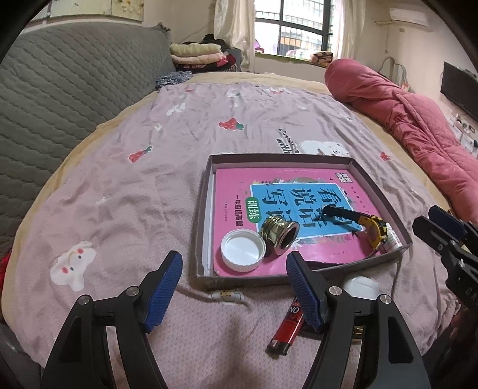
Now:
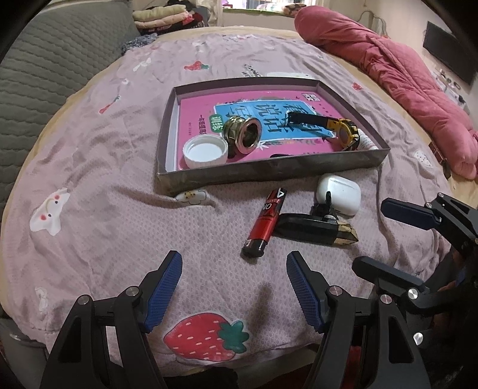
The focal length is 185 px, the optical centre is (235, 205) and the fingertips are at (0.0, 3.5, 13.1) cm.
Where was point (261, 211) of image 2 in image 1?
[288, 312]
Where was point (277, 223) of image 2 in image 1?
[301, 328]
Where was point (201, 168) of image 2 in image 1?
[240, 277]
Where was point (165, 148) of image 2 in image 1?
[201, 240]
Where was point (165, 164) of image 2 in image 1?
[202, 260]
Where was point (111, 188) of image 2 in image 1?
[143, 268]
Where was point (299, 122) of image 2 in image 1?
[332, 215]
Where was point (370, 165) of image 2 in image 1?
[392, 259]
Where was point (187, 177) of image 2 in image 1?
[225, 281]
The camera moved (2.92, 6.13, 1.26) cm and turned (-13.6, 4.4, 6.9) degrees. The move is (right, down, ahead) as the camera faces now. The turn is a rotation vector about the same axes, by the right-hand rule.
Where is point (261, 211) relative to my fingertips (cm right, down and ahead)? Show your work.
Same point in image 1: (288, 312)
Lens distortion: too large to triangulate
Depth by eye ≈ 18.5 cm
Right of the camera = (x - centre x) · depth / focal length = (261 - 235) · 18.5 / 185 = 2.6 cm
Down from the camera = (y - centre y) · depth / focal length = (211 - 205) · 18.5 / 185 = 0.6 cm
From the fingertips = (right, down, depth) - fingertips = (2.6, 0.6, 18.5) - (0.0, 3.5, 13.1) = (2.6, -2.9, 5.4) cm
If I closed now, would that point be between the fingertips? no
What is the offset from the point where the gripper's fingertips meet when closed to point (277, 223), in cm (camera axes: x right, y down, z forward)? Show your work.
Same point in image 1: (301, 328)
Lens distortion: too large to triangulate
Depth by eye ≈ 17.0 cm
Right of the camera ≈ 3.9 cm
Down from the camera ≈ 1.8 cm
From the fingertips = (right, down, depth) - fingertips = (3.9, 1.8, 17.0) - (0.0, 3.5, 13.1) = (3.9, -1.7, 3.9) cm
If I closed now, would that point be between the fingertips? no
